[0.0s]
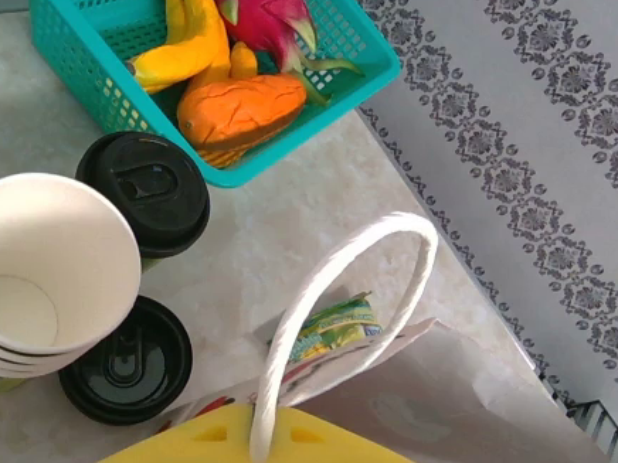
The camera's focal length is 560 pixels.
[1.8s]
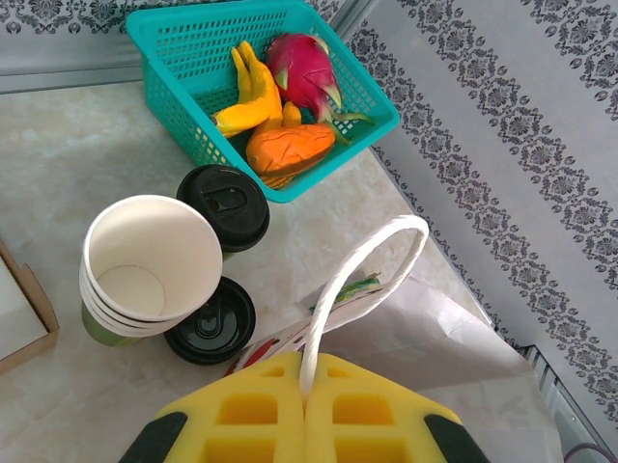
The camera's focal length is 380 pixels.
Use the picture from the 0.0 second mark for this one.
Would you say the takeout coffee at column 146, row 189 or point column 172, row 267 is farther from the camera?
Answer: point column 172, row 267
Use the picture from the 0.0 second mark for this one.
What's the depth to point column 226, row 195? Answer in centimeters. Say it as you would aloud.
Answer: fifty-four centimetres
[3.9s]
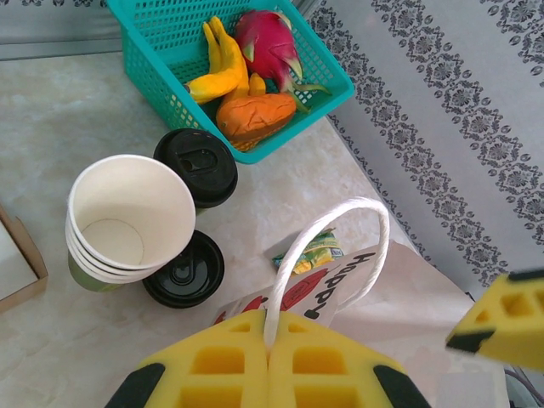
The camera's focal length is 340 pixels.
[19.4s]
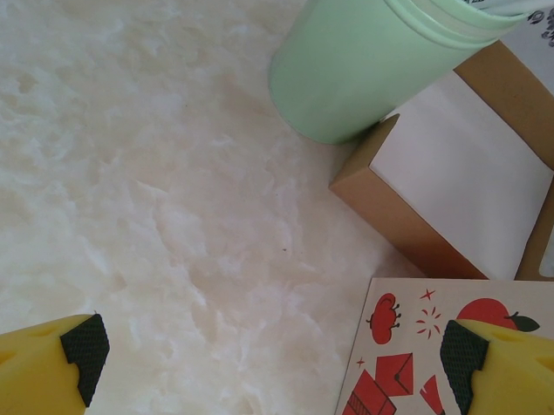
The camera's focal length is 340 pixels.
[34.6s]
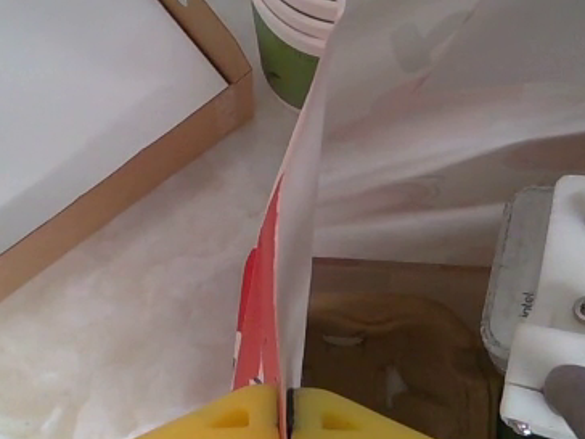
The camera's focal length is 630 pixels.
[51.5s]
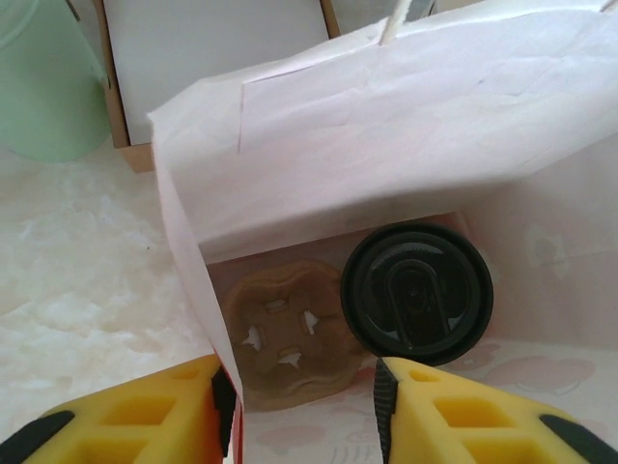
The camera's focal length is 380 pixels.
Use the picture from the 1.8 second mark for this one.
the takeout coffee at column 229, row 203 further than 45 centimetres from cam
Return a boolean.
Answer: false
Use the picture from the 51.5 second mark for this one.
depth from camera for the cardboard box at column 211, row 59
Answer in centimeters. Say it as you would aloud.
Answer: thirty-five centimetres
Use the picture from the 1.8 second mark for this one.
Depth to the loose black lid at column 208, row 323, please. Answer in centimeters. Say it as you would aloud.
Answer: thirty-nine centimetres
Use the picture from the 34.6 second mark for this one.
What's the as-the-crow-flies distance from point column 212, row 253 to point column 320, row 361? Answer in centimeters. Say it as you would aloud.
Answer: eight centimetres
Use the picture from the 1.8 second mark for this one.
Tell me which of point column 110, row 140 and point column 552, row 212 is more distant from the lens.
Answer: point column 552, row 212
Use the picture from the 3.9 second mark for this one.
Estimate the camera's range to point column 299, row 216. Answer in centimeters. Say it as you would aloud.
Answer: fifty-five centimetres
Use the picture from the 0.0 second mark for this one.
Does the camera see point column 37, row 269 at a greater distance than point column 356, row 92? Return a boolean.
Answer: false
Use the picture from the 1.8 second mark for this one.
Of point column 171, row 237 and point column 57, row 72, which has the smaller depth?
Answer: point column 171, row 237
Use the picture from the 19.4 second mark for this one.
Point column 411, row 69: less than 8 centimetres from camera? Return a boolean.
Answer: false
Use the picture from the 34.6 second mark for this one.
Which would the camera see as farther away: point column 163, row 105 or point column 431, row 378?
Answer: point column 163, row 105
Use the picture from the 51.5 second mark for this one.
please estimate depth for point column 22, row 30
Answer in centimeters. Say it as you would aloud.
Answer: twenty centimetres
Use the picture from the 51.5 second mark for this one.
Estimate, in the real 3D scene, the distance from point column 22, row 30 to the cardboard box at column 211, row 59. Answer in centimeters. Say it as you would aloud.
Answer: seventeen centimetres
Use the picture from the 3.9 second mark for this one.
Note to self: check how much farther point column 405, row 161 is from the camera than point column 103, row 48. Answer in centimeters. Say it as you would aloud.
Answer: twenty-four centimetres
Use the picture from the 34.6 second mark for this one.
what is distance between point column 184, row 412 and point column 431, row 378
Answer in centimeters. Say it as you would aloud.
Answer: twelve centimetres
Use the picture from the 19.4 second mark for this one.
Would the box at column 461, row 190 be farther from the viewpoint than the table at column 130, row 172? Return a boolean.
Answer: true
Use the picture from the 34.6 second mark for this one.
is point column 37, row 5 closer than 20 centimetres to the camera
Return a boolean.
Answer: false
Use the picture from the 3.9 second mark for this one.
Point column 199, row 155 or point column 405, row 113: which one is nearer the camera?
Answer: point column 199, row 155
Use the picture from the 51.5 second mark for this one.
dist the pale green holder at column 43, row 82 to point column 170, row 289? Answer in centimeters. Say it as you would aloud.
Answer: seventeen centimetres
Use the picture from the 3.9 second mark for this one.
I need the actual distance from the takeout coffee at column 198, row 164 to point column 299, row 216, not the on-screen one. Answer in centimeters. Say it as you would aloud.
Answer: twenty-six centimetres
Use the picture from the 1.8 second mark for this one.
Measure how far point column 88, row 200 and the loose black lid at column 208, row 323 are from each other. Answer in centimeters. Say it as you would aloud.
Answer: eighteen centimetres
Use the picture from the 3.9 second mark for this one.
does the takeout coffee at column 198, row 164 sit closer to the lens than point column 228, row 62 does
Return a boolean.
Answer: true
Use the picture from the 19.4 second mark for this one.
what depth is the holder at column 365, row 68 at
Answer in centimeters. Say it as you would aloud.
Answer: twenty-one centimetres
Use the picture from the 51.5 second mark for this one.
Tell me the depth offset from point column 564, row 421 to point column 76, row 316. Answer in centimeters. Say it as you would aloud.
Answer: twenty-four centimetres
